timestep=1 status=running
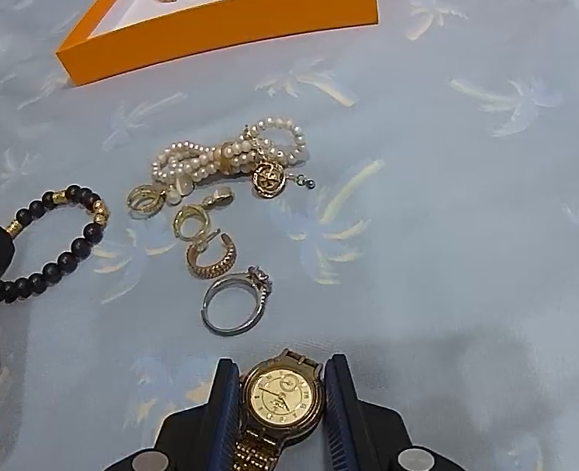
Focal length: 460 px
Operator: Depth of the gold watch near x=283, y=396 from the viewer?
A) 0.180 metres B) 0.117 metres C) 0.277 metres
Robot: B
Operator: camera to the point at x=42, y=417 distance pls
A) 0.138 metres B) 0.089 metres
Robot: A
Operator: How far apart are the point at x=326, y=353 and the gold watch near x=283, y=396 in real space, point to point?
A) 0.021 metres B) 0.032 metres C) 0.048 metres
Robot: A
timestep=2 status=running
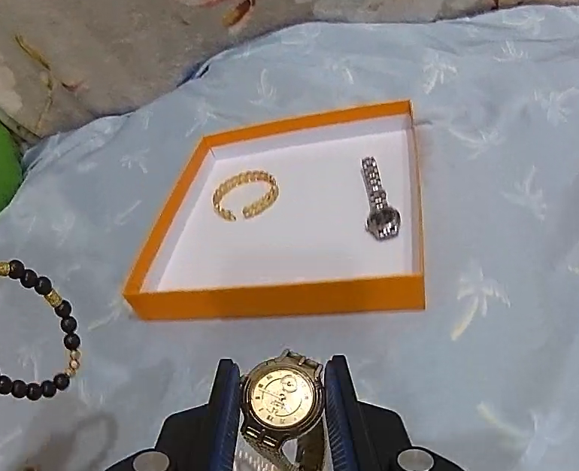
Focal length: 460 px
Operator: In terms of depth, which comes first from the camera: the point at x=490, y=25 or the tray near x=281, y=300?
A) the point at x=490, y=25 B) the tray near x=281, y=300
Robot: B
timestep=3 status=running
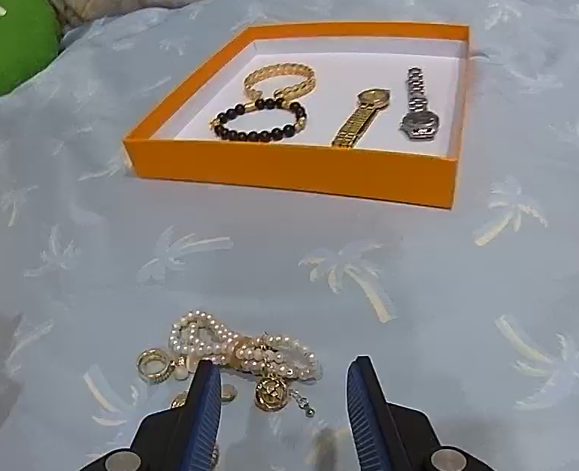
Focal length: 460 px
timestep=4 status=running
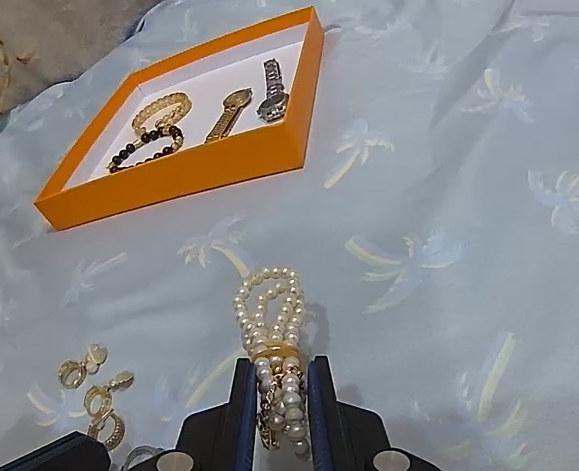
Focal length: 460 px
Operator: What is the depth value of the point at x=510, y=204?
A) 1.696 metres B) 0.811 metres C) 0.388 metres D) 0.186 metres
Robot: D
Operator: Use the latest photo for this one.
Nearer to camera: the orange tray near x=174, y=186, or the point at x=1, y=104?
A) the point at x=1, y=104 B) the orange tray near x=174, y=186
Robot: B
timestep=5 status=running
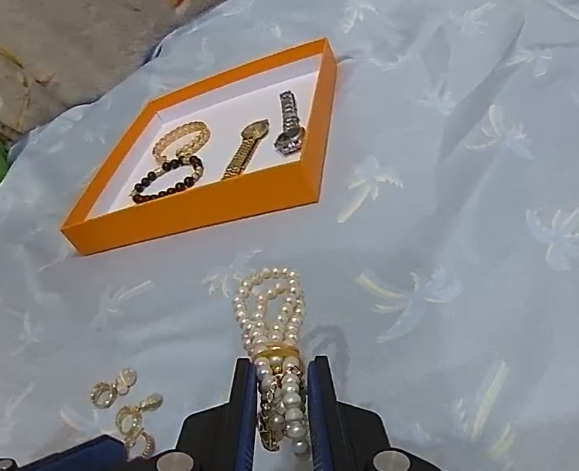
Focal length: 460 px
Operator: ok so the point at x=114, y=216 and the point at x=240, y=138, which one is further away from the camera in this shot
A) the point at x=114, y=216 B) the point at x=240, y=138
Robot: B
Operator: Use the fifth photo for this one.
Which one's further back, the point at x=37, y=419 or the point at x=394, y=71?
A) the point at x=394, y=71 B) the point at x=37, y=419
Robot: A
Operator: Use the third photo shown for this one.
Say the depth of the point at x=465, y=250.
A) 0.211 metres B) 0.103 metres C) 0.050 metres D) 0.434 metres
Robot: A
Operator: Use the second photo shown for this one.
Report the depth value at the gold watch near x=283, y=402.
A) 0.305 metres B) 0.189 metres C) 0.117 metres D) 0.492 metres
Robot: C
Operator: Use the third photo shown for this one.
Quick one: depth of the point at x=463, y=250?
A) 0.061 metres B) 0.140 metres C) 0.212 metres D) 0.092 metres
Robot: C
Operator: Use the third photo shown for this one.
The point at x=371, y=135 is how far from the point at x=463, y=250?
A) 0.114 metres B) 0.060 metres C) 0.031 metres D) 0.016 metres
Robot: A
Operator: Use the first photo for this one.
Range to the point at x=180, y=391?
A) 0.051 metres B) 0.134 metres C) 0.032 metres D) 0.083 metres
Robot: B
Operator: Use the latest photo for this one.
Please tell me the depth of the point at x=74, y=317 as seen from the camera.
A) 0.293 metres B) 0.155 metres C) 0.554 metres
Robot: A
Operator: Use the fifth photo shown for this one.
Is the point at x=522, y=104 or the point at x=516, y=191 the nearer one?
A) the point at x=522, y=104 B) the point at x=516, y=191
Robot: B
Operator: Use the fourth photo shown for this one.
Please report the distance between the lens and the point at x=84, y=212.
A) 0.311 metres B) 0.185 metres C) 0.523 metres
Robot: A
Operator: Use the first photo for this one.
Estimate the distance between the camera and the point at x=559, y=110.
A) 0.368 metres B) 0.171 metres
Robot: B
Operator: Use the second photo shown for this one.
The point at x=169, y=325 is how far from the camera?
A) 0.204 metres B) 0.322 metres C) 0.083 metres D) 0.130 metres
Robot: B
